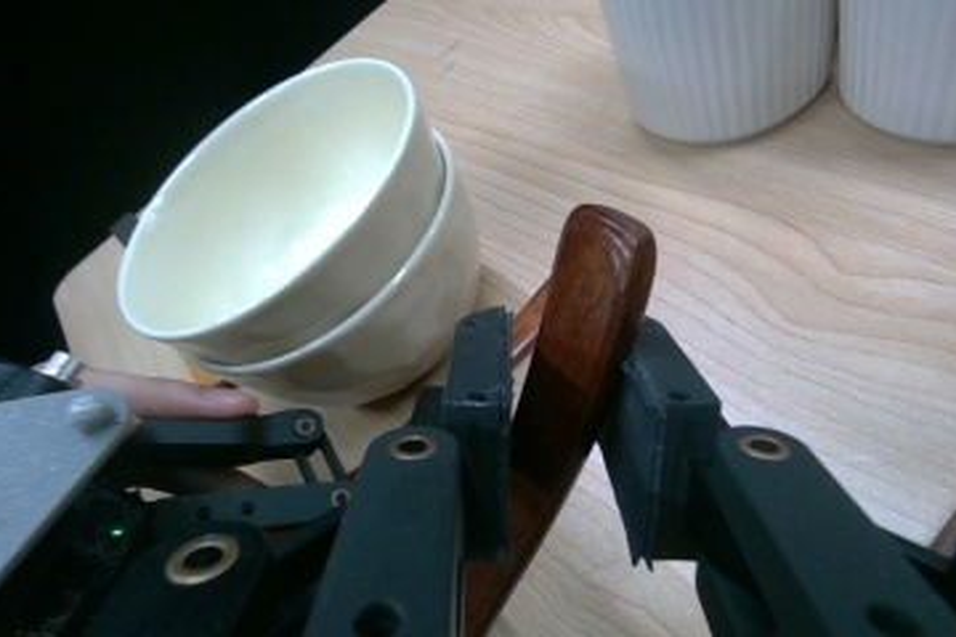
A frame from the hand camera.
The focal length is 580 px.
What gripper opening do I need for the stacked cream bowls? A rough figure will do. 10 cm.
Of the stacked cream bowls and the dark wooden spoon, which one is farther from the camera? The stacked cream bowls.
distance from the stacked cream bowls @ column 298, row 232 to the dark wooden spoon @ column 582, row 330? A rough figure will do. 19 cm.
